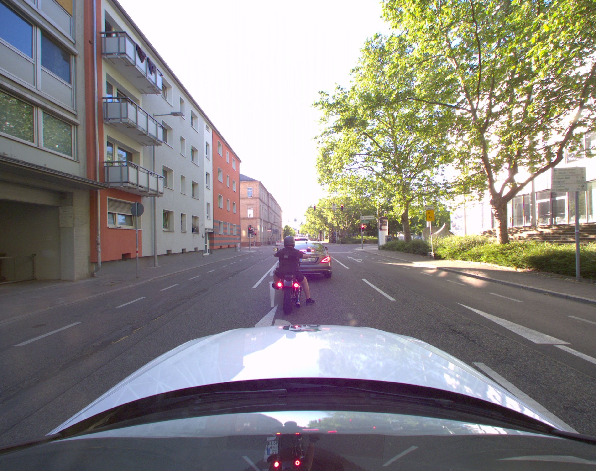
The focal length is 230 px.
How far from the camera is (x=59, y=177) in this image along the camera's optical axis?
7541mm

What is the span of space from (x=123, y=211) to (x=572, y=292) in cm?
1699

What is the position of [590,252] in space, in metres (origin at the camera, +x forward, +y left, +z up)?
(7.55, -9.60, -0.54)

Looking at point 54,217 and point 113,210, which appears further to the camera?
point 113,210

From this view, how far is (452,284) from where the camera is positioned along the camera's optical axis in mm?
7529

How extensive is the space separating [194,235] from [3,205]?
9.87m

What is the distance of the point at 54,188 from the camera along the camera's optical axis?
8.29 metres

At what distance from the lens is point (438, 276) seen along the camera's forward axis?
8963mm

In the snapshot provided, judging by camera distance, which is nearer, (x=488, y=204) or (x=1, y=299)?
(x=1, y=299)

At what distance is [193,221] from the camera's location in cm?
1884

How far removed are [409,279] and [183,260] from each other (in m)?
15.0

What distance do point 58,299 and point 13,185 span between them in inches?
169

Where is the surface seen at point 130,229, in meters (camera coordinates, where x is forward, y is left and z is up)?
(11.52, 8.32, 0.29)

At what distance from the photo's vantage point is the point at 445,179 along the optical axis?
19.3 metres

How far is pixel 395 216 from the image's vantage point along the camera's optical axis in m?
21.2

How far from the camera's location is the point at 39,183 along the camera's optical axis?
7.76m

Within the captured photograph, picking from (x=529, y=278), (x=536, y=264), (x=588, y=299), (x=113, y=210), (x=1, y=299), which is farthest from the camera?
(x=113, y=210)

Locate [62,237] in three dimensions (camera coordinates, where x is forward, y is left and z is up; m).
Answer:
(8.94, 9.09, -0.06)

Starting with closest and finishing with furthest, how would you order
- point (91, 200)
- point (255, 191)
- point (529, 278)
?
point (529, 278) < point (91, 200) < point (255, 191)

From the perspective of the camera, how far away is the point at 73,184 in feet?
27.3

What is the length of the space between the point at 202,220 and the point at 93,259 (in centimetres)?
1048

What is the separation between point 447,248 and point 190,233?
1762cm

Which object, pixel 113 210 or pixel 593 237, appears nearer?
pixel 113 210
